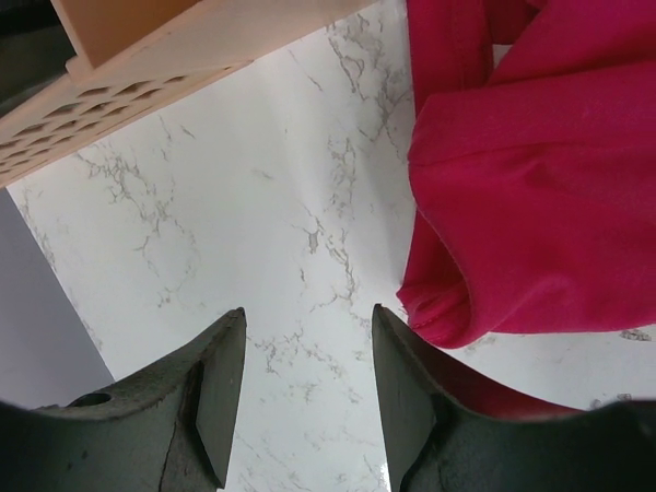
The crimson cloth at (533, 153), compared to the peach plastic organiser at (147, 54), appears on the right side in the image.
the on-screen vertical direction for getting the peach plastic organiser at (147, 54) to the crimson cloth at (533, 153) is down
